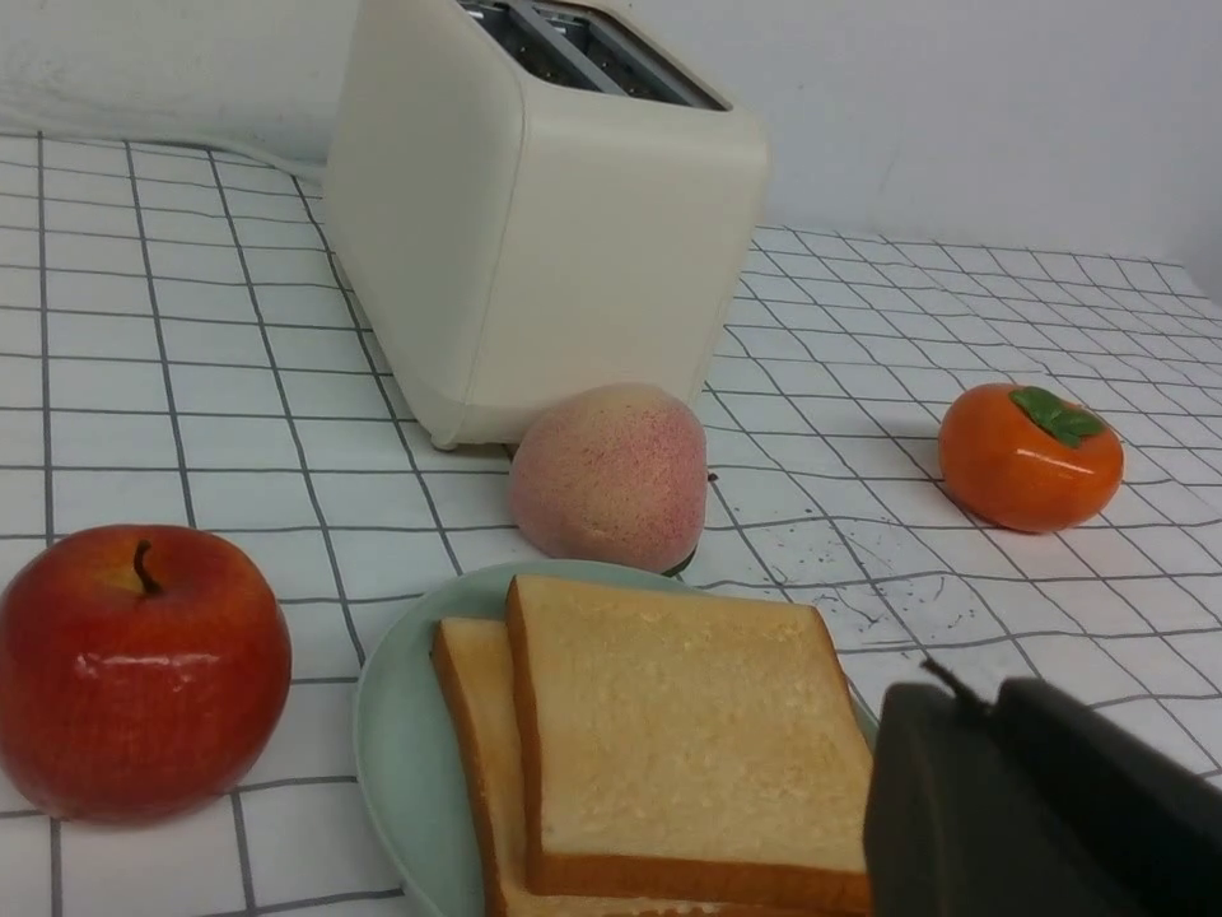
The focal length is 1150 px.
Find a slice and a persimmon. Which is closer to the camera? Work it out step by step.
Slice: at (691, 740), depth ≈ 35.1 cm
Persimmon: at (1031, 454), depth ≈ 55.0 cm
Comparison: 35.1 < 55.0
Closer to the camera: slice
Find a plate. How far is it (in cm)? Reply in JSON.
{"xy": [409, 766], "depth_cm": 35.3}
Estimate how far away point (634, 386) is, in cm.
45.4
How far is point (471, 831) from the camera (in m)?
0.340
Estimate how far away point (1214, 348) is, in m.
0.914
